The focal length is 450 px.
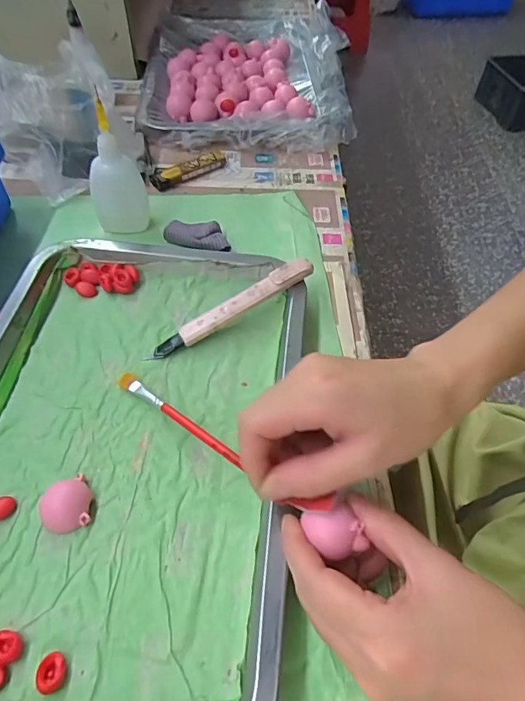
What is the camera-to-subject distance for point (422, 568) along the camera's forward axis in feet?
0.654

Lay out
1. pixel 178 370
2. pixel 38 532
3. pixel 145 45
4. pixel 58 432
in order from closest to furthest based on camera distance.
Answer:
pixel 38 532
pixel 58 432
pixel 178 370
pixel 145 45

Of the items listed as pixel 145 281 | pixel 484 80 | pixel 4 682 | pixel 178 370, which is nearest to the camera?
pixel 4 682

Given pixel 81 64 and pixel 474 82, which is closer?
pixel 81 64

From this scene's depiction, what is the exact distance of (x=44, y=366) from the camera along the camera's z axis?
12.39 inches

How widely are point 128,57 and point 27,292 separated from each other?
1.339 ft

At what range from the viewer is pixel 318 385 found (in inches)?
8.07

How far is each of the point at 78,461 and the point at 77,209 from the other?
253 mm

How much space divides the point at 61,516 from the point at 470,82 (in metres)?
2.635

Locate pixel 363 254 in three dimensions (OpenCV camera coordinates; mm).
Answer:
(330, -313, 1479)

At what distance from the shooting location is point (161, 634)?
0.727 ft

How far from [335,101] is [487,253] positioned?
120.4 centimetres

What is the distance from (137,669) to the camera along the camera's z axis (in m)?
0.215

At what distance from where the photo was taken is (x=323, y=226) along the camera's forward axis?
1.379 ft

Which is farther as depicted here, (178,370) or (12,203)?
(12,203)

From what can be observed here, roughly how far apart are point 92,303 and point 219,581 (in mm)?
220

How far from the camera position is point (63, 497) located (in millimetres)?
253

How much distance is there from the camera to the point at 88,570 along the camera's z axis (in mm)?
240

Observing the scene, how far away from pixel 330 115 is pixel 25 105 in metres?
0.306

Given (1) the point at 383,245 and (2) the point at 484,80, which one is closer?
(1) the point at 383,245

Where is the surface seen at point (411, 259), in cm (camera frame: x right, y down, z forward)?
(49.2, -30.1, 149.6)

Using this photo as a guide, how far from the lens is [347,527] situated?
0.216m

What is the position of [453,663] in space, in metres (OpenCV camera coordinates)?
(0.073, 0.119, 0.172)
